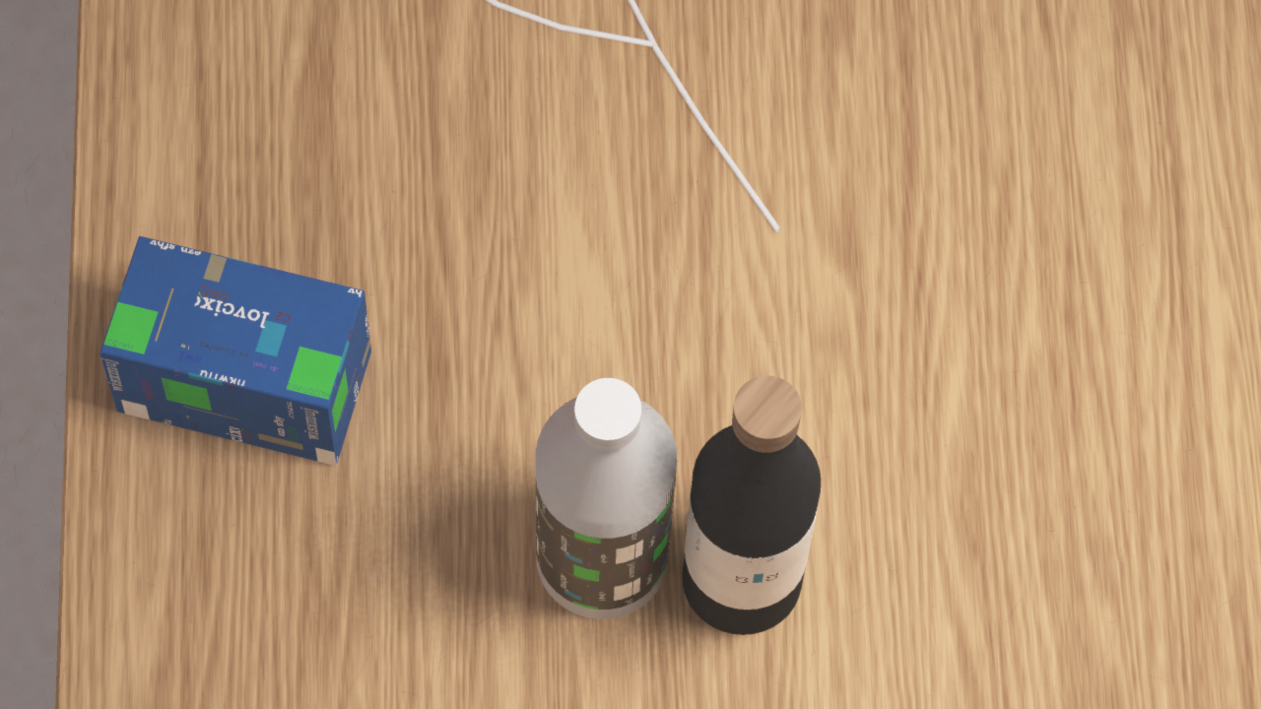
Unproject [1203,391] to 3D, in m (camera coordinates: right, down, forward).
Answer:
(0.292, 0.019, 1.880)

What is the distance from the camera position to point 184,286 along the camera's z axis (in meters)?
1.804

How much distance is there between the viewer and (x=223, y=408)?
71.57 inches

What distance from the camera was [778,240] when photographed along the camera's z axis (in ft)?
6.257

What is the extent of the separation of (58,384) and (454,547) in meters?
0.969

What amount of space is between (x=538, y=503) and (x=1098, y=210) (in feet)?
1.207

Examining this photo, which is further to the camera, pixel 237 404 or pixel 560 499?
pixel 237 404

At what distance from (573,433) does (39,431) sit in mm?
1130

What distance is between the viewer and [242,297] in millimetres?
1802

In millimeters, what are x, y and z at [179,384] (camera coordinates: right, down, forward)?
(-220, 15, 1803)

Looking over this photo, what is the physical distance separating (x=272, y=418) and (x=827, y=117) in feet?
1.123

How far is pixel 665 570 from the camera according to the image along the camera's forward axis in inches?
72.02

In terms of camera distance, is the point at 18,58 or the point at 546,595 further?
the point at 18,58

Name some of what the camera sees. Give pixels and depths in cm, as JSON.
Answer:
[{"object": "bottle", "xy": [752, 513], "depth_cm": 168.3}]

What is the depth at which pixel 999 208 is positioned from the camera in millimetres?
1917

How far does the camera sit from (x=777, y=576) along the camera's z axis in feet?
5.746

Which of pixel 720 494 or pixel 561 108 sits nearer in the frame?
pixel 720 494

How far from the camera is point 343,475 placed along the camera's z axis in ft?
6.079
